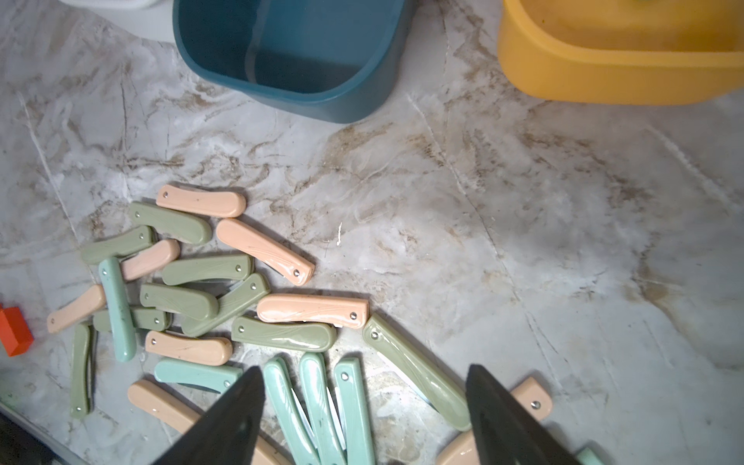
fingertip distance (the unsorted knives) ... 0.127 m.
